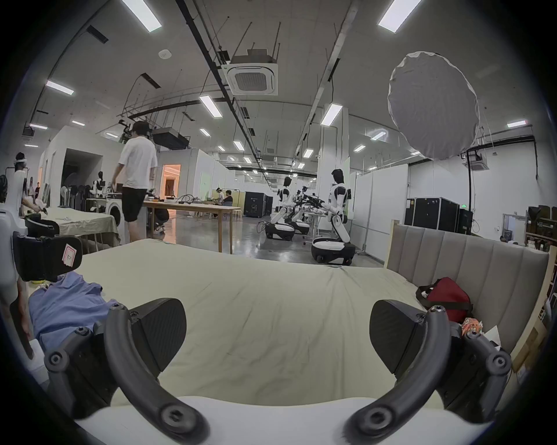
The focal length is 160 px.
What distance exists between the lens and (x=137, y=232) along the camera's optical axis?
209.9 cm

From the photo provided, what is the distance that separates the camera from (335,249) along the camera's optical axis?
2.396m

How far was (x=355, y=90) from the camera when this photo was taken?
3.884 m

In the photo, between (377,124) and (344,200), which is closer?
(344,200)

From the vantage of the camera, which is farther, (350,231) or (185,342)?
(350,231)

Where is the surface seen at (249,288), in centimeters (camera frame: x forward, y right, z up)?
(68.3, -12.8, -29.1)

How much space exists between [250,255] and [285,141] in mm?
7349

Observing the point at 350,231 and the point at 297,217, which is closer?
the point at 350,231

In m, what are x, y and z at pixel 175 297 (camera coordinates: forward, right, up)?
(0.495, -0.386, -0.279)

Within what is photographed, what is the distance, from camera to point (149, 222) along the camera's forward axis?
2551mm

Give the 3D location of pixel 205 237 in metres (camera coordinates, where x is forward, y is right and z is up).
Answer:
(3.596, -1.715, -0.346)

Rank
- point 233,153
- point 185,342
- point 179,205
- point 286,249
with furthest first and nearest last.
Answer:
point 233,153
point 286,249
point 179,205
point 185,342

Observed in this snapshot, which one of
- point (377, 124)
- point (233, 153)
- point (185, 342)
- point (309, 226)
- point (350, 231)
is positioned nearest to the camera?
point (185, 342)

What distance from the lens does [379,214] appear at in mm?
2764

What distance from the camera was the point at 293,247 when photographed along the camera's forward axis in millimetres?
3384

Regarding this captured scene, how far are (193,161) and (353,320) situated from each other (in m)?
7.649

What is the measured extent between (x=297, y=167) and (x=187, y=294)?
828.8 cm

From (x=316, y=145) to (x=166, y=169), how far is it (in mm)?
7262

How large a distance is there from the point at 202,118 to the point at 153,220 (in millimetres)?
6570

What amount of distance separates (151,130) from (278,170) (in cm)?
631.8

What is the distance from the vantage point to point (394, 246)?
3.265 feet

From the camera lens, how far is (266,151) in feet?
27.801

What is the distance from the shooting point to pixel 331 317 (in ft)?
1.639
